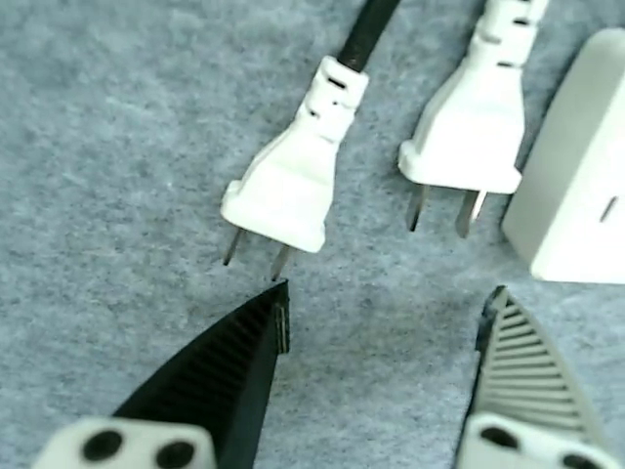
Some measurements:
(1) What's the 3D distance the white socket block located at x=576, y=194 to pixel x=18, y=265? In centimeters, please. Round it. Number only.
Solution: 14
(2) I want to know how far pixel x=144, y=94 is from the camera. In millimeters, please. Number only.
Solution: 90
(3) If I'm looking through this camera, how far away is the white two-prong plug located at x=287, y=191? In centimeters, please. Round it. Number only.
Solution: 9
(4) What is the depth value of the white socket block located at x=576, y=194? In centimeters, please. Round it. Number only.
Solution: 8
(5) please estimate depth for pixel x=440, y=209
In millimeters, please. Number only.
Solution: 108
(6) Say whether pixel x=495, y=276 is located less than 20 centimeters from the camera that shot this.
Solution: yep
